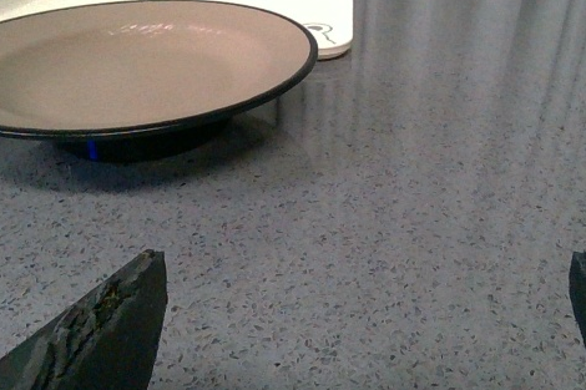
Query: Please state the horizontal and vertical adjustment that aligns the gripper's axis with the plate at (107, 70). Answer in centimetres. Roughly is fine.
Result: 15 cm to the left, then 5 cm down
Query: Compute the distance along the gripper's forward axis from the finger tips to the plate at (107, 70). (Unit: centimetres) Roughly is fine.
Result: 23 cm
